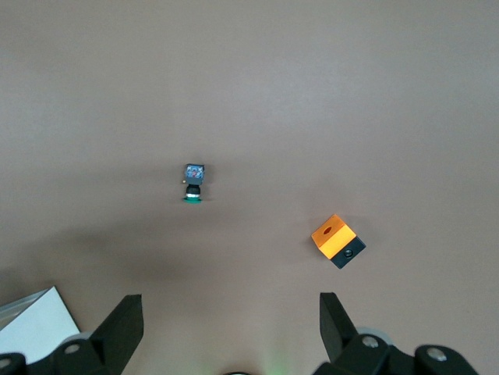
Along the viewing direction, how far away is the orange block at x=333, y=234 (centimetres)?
59.4 centimetres.
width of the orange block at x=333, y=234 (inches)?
It measures about 2.8 inches.
